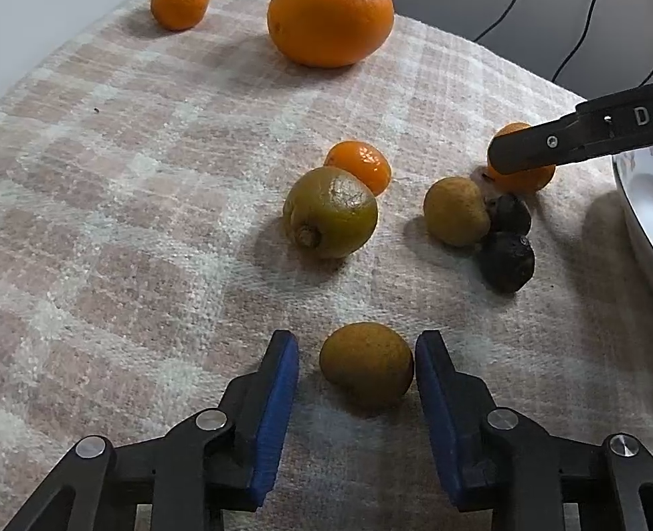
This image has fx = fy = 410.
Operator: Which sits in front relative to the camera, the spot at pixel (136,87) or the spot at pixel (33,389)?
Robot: spot at pixel (33,389)
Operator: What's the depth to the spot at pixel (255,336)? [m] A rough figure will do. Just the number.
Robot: 0.13
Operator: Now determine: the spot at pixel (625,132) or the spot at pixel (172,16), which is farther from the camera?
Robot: spot at pixel (172,16)
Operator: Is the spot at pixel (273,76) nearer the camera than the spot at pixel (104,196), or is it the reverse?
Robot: spot at pixel (104,196)
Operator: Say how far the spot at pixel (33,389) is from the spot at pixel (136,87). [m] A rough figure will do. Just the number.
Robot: 0.15
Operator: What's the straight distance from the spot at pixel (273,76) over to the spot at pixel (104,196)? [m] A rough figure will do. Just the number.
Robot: 0.12
